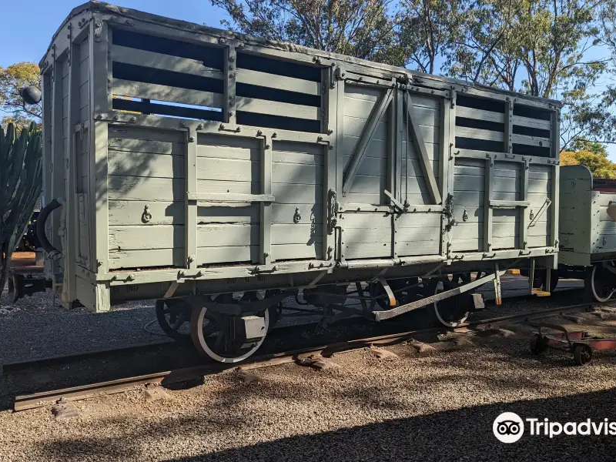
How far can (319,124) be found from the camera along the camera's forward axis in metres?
5.52

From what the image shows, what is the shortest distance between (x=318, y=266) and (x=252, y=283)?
2.32 feet

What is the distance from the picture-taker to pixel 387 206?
19.4 ft

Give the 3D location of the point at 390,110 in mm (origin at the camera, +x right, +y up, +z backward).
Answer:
(961, 1410, -5976)

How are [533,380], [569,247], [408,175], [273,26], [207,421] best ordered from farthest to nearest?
[273,26] > [569,247] > [408,175] > [533,380] > [207,421]

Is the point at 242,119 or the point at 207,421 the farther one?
the point at 242,119

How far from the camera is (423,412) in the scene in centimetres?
441

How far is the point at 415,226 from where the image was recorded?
6171mm

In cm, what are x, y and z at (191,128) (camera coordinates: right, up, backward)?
(-106, 92, -467)

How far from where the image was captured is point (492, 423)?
413 cm

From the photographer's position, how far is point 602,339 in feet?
18.8

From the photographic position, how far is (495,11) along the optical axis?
18.4 m

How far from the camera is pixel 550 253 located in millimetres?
7711

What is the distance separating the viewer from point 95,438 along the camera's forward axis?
3952 millimetres

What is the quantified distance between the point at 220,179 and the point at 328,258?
1.46m

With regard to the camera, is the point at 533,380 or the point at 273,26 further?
the point at 273,26

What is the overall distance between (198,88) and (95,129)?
1.10m

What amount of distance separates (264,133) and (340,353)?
9.00 feet

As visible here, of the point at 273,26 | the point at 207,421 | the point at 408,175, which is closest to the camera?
the point at 207,421

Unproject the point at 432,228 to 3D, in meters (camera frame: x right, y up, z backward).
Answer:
(1.54, 0.03, -6.31)

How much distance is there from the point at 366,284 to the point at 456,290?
174 cm

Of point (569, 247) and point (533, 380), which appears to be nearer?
point (533, 380)

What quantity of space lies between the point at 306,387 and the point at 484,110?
174 inches
